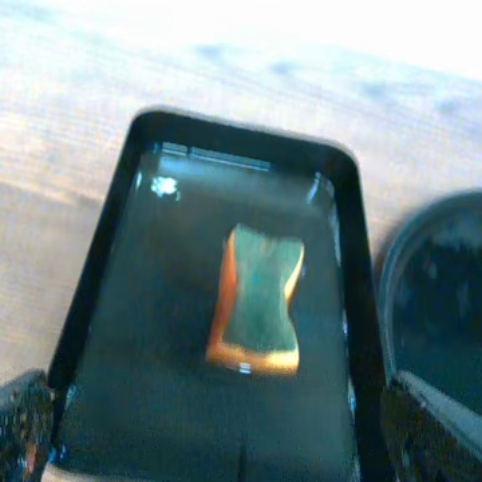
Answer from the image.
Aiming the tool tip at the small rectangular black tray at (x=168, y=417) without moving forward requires 2.8 centimetres left and 13.0 centimetres down.
